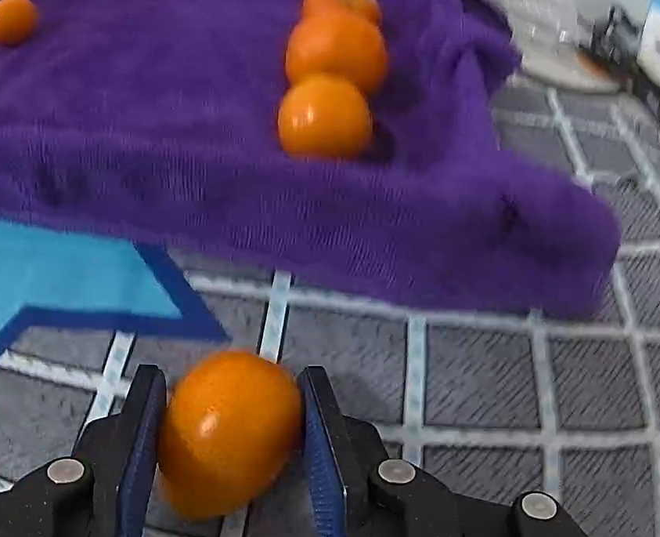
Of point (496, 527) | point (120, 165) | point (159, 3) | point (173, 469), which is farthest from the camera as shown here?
point (159, 3)

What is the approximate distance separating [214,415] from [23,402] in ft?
0.21

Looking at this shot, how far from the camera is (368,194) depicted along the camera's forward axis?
129 millimetres

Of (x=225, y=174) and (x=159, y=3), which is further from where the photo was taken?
(x=159, y=3)

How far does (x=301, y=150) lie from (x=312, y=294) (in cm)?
5.0

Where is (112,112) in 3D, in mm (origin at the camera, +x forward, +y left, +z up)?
(184, 91, 67)

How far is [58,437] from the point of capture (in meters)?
0.11

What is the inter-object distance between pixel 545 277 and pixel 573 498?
69mm

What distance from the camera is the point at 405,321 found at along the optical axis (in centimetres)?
14.5

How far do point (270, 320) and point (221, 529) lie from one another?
0.06 m

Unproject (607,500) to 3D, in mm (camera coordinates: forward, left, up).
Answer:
(113, -85, -66)

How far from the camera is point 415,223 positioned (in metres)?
0.13

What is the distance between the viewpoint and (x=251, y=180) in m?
0.13

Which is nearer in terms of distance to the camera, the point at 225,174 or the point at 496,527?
the point at 496,527

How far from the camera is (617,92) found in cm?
26.1

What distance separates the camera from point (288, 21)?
0.24 m

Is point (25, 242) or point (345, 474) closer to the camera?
point (345, 474)

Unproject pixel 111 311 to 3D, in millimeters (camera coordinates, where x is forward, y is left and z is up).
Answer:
(135, 66, -13)

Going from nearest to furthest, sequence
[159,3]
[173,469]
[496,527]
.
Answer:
1. [496,527]
2. [173,469]
3. [159,3]

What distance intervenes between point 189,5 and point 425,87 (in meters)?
0.16

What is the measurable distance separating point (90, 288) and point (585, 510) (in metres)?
0.17

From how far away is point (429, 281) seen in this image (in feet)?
0.47

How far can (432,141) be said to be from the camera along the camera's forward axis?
17.7cm
